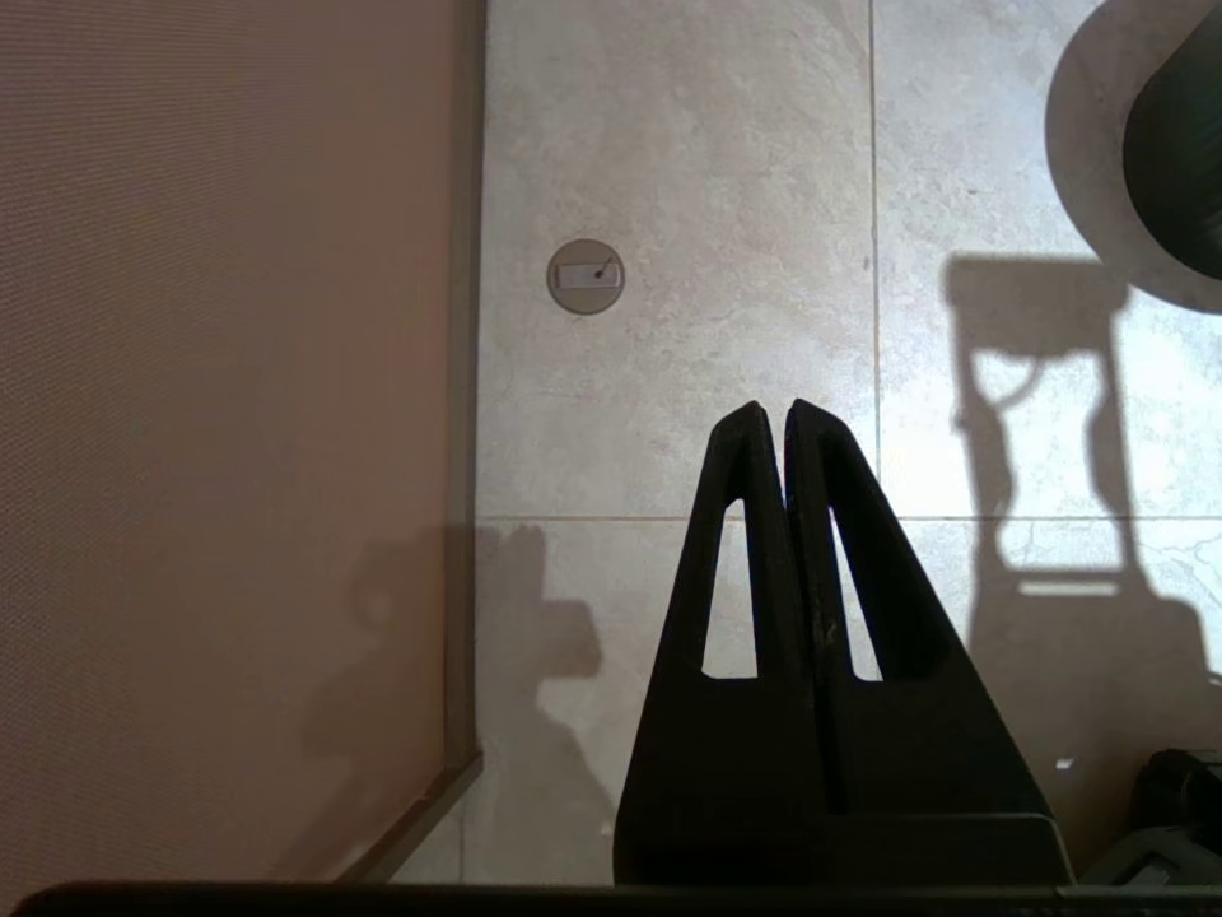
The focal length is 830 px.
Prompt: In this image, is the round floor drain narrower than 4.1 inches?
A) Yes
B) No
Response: A

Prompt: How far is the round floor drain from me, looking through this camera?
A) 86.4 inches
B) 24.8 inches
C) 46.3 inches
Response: B

